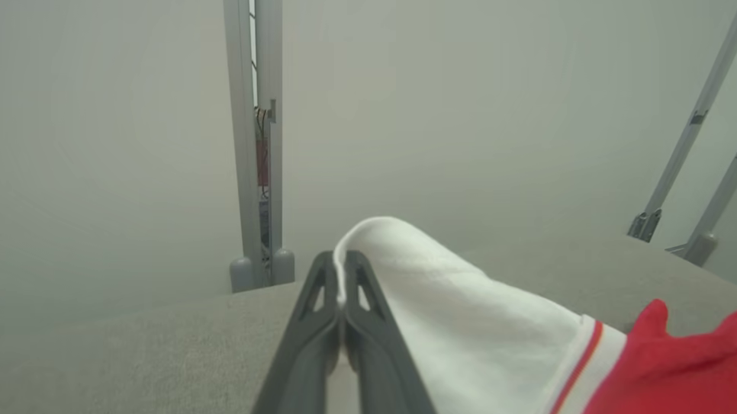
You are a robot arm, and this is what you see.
Which one is farther, camera-wise: pixel [734, 115] or pixel [154, 226]?
pixel [734, 115]

Depth to pixel [621, 165], please. A rough figure will do. Say it as you would aloud.
ninety-two centimetres

What depth does the camera see pixel [385, 30] at? A rough figure will do. Say it as you would aloud.
fifty-seven centimetres

What's the distance to pixel [271, 296] from the camera position? A rough figure will do. Say it as you would aloud.
thirty-eight centimetres

What is the direct line distance between pixel [271, 296] and pixel [154, 226]? A rough figure will do. Say it as you would aloud.
twenty-nine centimetres

Estimate depth: pixel [380, 125]. A rough figure will do. Say it as you would aloud.
sixty-four centimetres

distance camera pixel [203, 57]
A rough figure will do. Say it as you would aloud.
forty-eight centimetres

